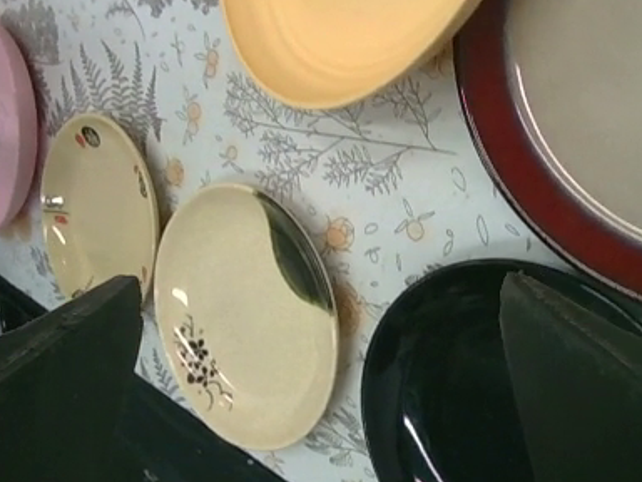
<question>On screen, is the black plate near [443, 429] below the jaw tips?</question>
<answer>Yep.</answer>
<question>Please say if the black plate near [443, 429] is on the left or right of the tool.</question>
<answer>From what I can see, right.</answer>
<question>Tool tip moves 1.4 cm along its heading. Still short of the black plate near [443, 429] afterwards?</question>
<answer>Yep.</answer>
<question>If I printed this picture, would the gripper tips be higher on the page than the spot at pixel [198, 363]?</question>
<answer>Yep.</answer>
